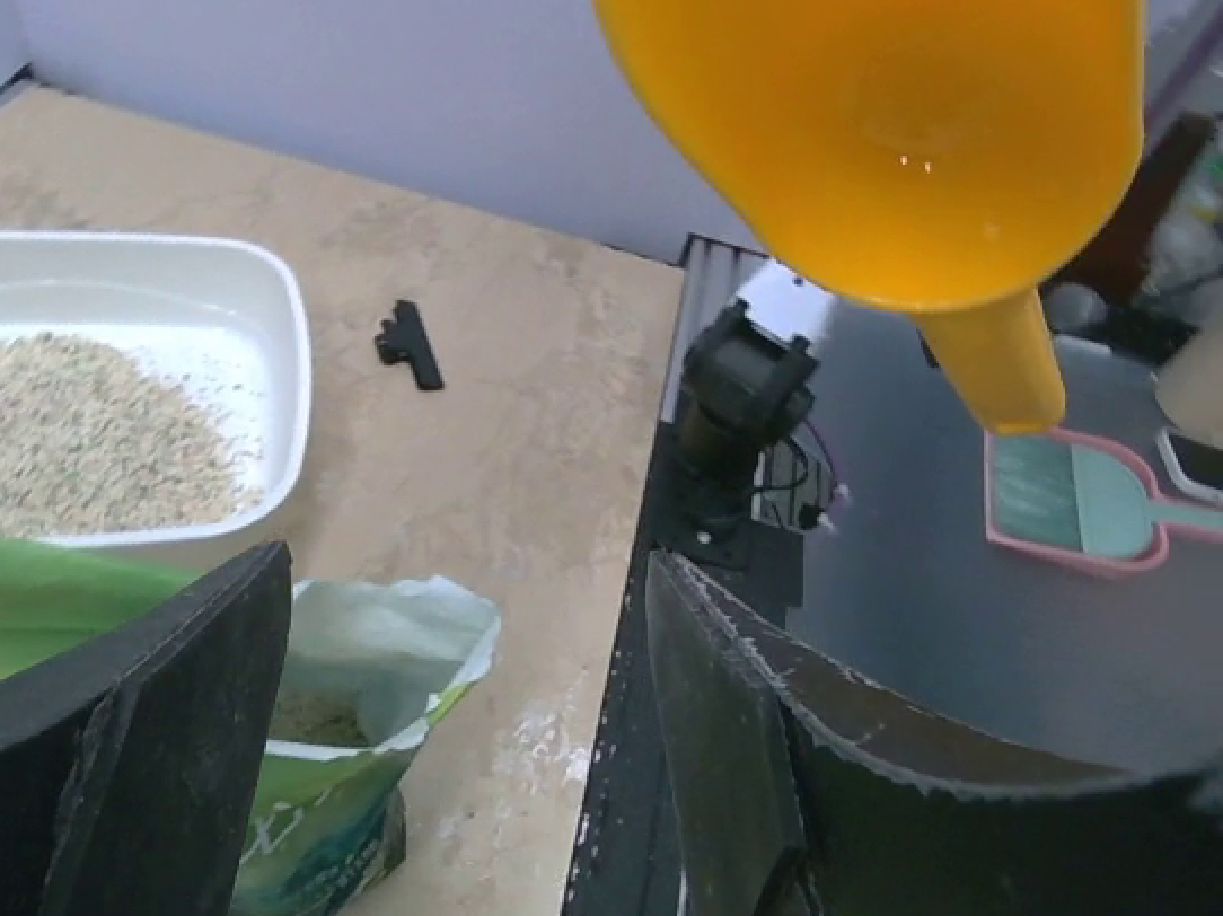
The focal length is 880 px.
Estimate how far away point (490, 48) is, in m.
0.800
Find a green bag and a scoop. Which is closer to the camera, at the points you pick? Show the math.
Green bag: pixel (344, 714), depth ≈ 40.9 cm
Scoop: pixel (883, 80), depth ≈ 12.7 cm
Compare the depths: 12.7 < 40.9
Closer: scoop
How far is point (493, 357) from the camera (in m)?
0.746
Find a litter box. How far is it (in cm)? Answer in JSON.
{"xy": [292, 335], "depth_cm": 62.4}
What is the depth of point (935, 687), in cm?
59.6
